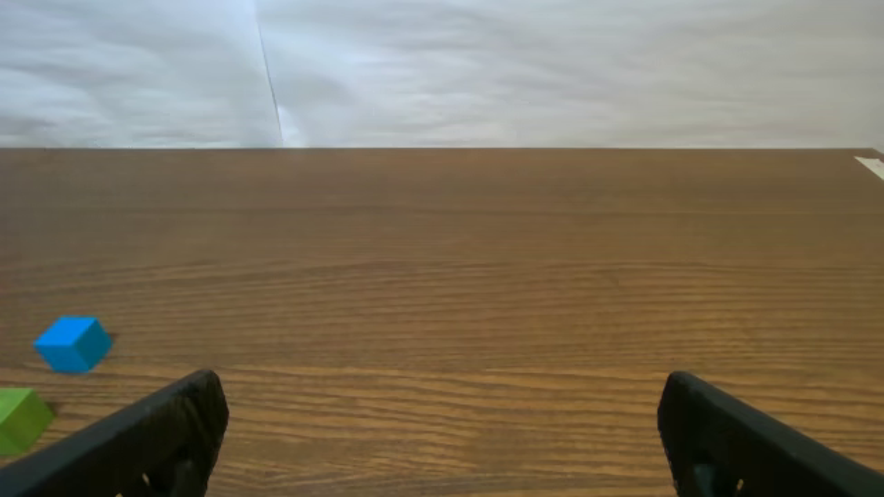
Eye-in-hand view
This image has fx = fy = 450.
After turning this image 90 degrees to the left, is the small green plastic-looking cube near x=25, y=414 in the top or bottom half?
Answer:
Bottom.
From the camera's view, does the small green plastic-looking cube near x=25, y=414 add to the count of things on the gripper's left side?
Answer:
Yes.
